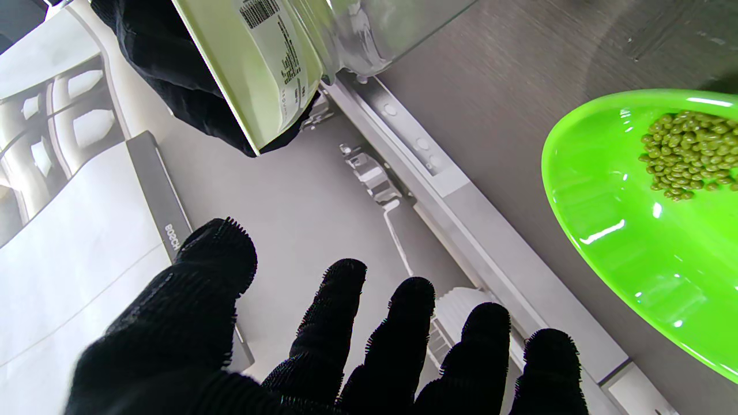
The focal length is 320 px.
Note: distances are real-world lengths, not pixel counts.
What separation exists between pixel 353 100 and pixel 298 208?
0.245m

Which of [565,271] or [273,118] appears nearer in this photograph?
[273,118]

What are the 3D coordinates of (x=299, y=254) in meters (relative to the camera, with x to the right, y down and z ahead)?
(-0.095, 0.053, 0.494)

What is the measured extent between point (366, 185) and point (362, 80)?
24.2cm

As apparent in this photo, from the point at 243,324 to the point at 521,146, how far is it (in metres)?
0.432

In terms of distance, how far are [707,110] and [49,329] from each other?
0.808 meters

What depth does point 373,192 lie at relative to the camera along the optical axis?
0.525 metres

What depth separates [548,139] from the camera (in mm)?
181

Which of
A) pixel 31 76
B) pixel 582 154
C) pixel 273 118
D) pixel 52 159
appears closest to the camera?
pixel 273 118

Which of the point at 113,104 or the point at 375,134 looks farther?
the point at 113,104

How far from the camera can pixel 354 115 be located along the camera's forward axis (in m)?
0.594

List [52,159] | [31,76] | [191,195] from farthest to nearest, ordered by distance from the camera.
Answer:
[31,76]
[52,159]
[191,195]

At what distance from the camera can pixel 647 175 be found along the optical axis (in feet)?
0.617

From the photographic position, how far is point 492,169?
0.421m

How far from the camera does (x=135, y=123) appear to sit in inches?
25.34

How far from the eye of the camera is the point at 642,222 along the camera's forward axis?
0.673 ft

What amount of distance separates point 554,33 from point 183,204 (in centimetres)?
56.9

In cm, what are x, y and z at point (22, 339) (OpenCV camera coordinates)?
(-58.9, 20.7, 53.8)

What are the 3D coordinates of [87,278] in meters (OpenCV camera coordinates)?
(-0.474, 0.099, 0.542)

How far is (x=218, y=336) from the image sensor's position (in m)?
0.061

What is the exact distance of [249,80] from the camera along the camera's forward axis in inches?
5.34

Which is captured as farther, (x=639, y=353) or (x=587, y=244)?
(x=639, y=353)

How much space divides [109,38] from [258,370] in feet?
2.972
